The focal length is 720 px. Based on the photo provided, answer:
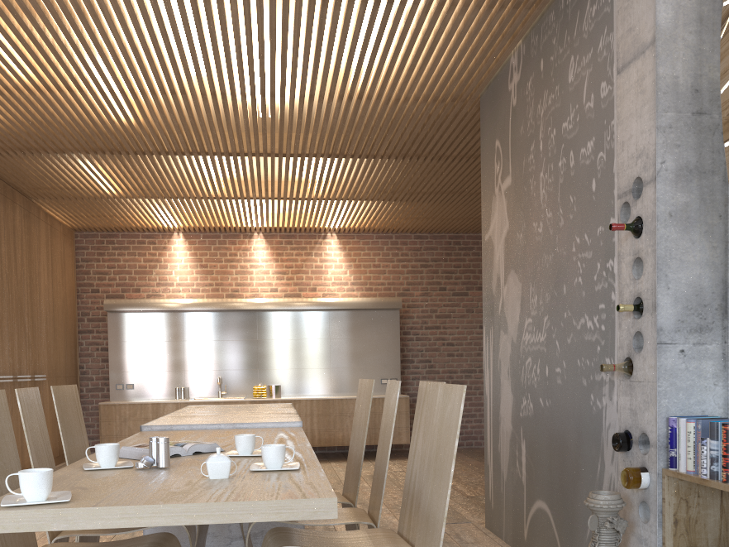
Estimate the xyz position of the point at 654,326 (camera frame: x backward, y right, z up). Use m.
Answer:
(-3.07, 1.22, -0.22)

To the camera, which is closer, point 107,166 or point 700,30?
point 700,30

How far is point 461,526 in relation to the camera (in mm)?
5409

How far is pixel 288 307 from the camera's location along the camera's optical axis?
33.2 ft

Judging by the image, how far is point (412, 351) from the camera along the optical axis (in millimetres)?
10890

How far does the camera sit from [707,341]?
307cm

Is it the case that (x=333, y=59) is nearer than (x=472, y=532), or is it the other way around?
(x=472, y=532)

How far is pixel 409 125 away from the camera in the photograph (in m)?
6.32

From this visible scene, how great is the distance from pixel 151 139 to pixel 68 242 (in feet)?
13.3

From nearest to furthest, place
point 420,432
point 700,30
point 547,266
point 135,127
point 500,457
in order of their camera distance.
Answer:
point 420,432, point 700,30, point 547,266, point 500,457, point 135,127

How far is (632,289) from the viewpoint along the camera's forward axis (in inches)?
129

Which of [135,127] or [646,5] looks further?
[135,127]

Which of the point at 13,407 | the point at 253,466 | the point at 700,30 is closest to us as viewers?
the point at 253,466

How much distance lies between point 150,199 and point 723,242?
6875 mm

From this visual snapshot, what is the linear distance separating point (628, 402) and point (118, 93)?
4.26 m

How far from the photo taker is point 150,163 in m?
7.43

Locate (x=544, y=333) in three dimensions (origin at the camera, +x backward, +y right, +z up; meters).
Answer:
(-4.30, 1.07, -0.36)

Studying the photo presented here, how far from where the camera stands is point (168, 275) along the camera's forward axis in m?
10.6

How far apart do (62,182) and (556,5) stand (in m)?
5.56

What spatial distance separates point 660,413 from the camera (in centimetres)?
300

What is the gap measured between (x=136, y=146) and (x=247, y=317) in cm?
394

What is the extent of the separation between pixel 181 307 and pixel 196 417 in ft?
16.5

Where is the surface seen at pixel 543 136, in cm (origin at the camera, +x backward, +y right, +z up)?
(-443, 105, 78)
